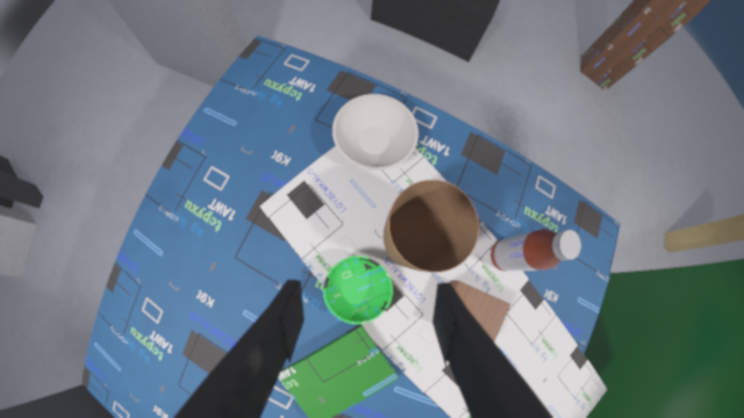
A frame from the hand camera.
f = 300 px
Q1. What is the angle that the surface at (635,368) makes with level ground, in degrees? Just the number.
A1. 90

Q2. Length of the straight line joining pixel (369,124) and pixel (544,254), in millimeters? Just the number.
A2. 295

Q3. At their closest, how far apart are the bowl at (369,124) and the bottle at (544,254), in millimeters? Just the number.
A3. 173

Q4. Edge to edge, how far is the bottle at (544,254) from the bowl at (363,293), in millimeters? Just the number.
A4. 151

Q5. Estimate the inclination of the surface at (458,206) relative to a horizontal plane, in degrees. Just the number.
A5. 88

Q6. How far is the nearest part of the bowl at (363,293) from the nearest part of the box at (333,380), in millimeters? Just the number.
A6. 6

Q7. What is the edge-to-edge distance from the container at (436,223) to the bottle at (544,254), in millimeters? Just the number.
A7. 65

